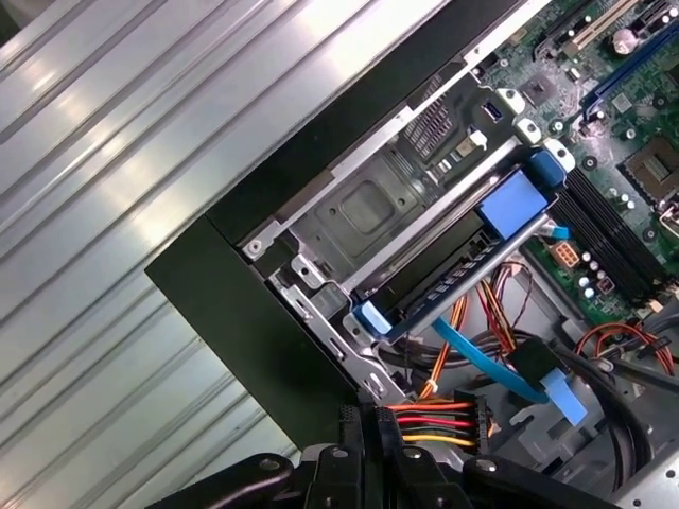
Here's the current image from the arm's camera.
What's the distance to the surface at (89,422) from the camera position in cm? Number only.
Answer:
35.1
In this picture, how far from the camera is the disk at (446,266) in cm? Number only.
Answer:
19.5
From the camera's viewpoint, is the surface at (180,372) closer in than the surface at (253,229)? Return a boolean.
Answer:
False
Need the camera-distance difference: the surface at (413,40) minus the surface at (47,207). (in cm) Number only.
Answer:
-17.6
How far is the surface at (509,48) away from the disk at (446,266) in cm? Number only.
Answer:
23.4
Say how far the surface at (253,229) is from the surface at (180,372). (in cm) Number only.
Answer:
22.8
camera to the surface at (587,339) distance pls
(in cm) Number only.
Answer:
31.9
